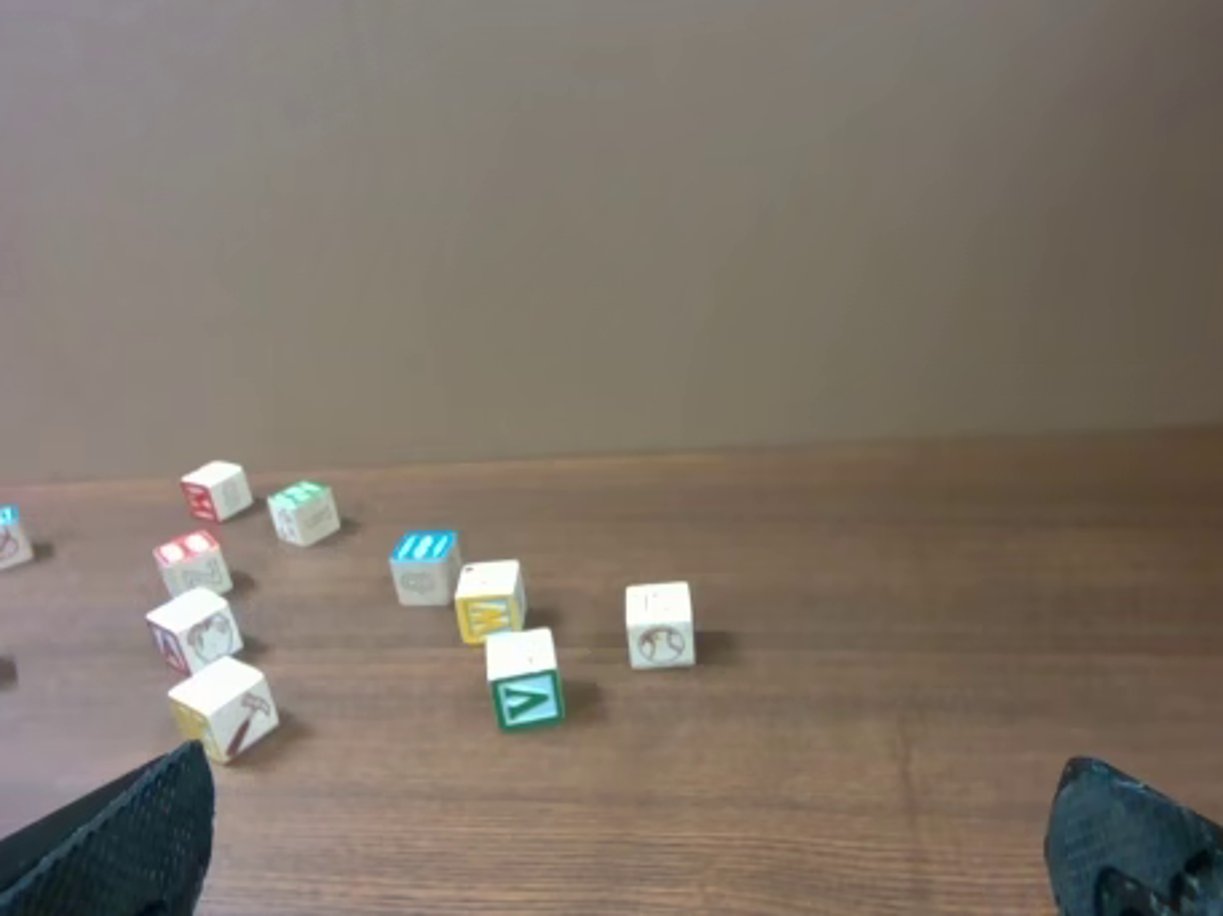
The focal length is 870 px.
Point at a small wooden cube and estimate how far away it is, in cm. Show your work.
Pixel: (220, 700)
Edge pixels: (183, 736), (266, 681)
Span in pixels = sqrt((266 - 183)^2 + (736 - 681)^2) = 100 px
Real span ≈ 4.1 cm
Depth = focal length * real span / span in pixels = 870 * 4.1 / 100 = 35.7 cm
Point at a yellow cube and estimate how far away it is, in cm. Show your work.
Pixel: (488, 590)
Edge pixels: (455, 607), (521, 596)
Span in pixels = sqrt((521 - 455)^2 + (607 - 596)^2) = 67 px
Real span ≈ 3.4 cm
Depth = focal length * real span / span in pixels = 870 * 3.4 / 67 = 44.1 cm
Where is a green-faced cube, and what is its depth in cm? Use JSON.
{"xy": [303, 507], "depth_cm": 54.8}
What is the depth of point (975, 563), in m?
0.459
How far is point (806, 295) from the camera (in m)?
0.574
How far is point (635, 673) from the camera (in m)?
0.404
